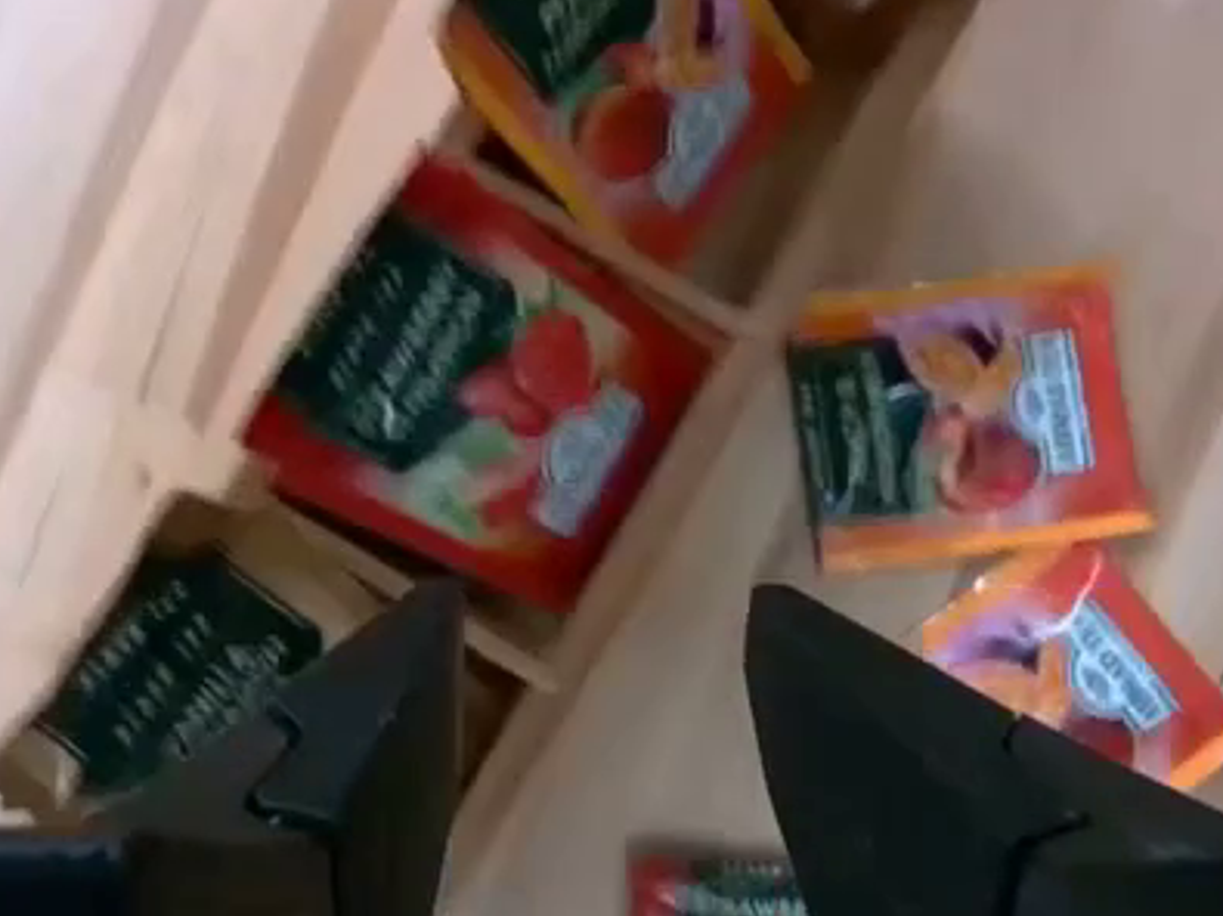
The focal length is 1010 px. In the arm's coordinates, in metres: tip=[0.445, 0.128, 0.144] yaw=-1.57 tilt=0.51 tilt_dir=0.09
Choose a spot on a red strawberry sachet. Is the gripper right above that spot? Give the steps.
Red strawberry sachet: pixel (469, 416)
Going straight down, the gripper lands at: (609, 630)
Error right in the picture ~ -0.027 m
Error up in the picture ~ 0.042 m
Picture right, in the arm's axes = (cos(yaw), sin(yaw)) = (cos(-1.57), sin(-1.57)) = (0.001, -1.000)
Picture up, in the arm's axes = (-sin(yaw), cos(yaw)) = (1.000, 0.001)
Move = error right * picture right + error up * picture up = -0.027 * (0.001, -1.000) + 0.042 * (1.000, 0.001) = (0.042, 0.027) m
New position = tip + move = (0.445, 0.128) + (0.042, 0.027) = (0.487, 0.155) m
Distance to move = sqrt(0.042**2 + 0.027**2) = 0.050 m
Lined up (within 0.02 m)? 0.050 >= 0.02, so no
